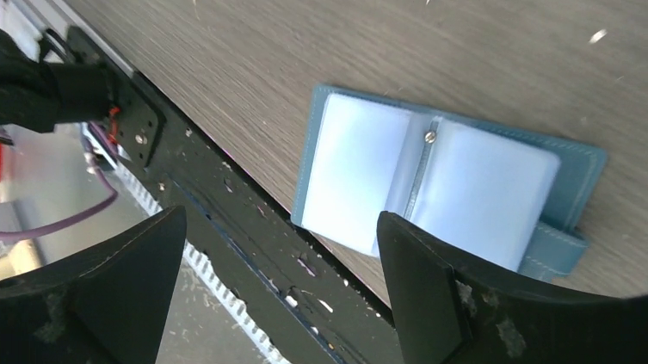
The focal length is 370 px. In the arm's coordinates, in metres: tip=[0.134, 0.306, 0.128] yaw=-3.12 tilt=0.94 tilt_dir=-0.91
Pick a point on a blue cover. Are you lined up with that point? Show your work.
Blue cover: pixel (558, 246)
Where the gripper would land, going straight down: (382, 183)
Error right in the picture: about 0.090 m
Error up in the picture: about -0.019 m
Picture right, in the arm's axes = (cos(yaw), sin(yaw)) = (cos(-3.12), sin(-3.12)) = (-1.000, -0.022)
Picture up, in the arm's axes = (-sin(yaw), cos(yaw)) = (0.022, -1.000)
Move = error right * picture right + error up * picture up = 0.090 * (-1.000, -0.022) + (-0.019) * (0.022, -1.000) = (-0.090, 0.017) m
Goal = tip + move = (0.134, 0.306) + (-0.090, 0.017) = (0.044, 0.323) m
Distance to move = sqrt((-0.090)^2 + 0.017^2) = 0.092 m
Lined up (within 0.02 m)? 0.092 >= 0.02, so no
